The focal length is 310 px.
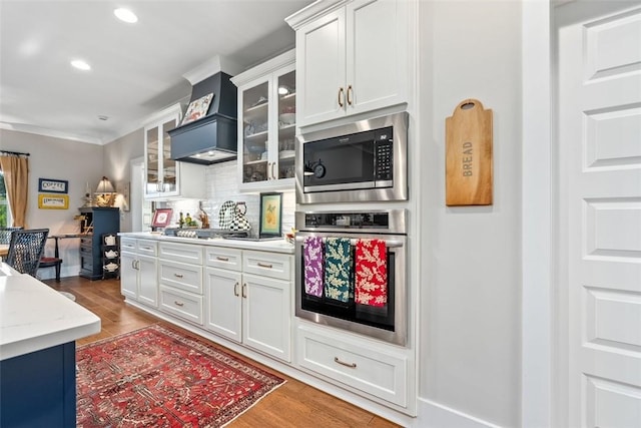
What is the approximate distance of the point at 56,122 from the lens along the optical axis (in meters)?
5.09

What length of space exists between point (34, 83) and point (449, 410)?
5.10 meters

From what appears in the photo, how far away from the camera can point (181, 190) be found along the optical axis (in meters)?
3.67

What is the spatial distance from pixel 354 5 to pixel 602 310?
2.00m

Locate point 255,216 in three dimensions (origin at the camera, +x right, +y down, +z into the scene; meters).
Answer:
(-0.68, 0.02, 3.28)

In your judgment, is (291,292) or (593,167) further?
(291,292)

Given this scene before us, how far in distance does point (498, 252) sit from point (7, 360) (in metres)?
1.71

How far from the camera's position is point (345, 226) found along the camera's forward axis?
73.3 inches

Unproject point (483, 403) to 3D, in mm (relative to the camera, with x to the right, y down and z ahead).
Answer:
(779, 906, 1487)

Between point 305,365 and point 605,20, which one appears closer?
point 605,20

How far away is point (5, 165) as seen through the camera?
496cm

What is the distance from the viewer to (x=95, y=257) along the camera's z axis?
5230 millimetres

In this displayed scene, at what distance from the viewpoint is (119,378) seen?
214cm

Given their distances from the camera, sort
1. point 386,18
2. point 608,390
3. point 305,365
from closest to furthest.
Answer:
1. point 608,390
2. point 386,18
3. point 305,365

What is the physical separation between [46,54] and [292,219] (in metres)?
2.81

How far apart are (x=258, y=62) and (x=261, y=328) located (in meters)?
2.57

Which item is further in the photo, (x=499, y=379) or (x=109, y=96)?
(x=109, y=96)

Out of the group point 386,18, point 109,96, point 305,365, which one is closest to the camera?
point 386,18

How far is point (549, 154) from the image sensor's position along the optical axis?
133cm

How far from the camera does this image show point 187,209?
4.16m

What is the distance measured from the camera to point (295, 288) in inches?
81.2

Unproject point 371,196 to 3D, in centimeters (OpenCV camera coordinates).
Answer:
(29, -10, 176)

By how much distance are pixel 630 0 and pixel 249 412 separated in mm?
2682
